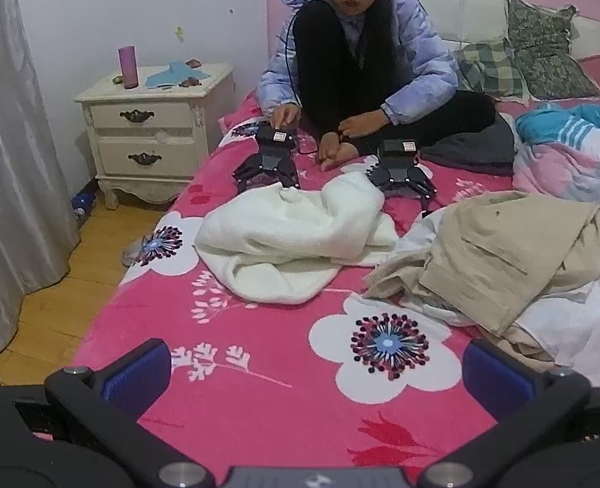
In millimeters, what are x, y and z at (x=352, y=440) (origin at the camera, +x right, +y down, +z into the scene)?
(70, 266, 560)

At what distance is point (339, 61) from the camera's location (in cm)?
115.6

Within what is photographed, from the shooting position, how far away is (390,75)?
1.171m

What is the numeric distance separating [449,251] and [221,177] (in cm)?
63.5

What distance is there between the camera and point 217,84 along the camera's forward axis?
61.20 inches

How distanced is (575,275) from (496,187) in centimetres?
47.4

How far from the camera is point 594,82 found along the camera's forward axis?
48.85 inches

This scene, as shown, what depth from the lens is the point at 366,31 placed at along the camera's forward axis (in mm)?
1101

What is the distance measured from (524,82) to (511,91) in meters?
0.064

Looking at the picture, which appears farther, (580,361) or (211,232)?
(211,232)

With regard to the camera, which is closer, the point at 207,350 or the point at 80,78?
the point at 207,350

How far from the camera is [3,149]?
1224 millimetres

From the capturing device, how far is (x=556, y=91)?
1.244 meters

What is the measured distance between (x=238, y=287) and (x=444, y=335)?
360 mm

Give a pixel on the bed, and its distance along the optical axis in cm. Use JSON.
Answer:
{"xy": [253, 405], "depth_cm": 60.9}

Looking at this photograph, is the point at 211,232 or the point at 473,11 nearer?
the point at 211,232

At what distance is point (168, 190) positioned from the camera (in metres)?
1.739

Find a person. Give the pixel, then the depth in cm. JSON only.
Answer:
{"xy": [361, 66], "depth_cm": 116.4}

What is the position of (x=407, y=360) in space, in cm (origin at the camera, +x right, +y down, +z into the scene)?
(16.5, 18.0, 65.9)

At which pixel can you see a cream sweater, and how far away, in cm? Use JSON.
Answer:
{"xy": [295, 241], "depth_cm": 79.1}
